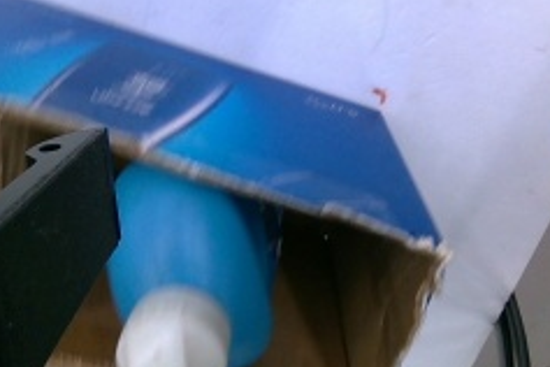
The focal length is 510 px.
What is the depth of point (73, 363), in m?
0.188
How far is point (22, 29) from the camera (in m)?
0.229
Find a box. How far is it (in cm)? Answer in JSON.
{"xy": [8, 73], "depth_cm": 17.3}
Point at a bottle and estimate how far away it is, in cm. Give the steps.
Location: (191, 263)
Opposite edges: (112, 288), (269, 302)
Apparent size = √((269 − 112)² + (302 − 288)²) = 158 px
True size ≈ 5.3 cm
Distance from the camera = focal length × true size / apparent size = 510 × 5.3 / 158 = 17.1 cm
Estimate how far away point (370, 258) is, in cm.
24.3
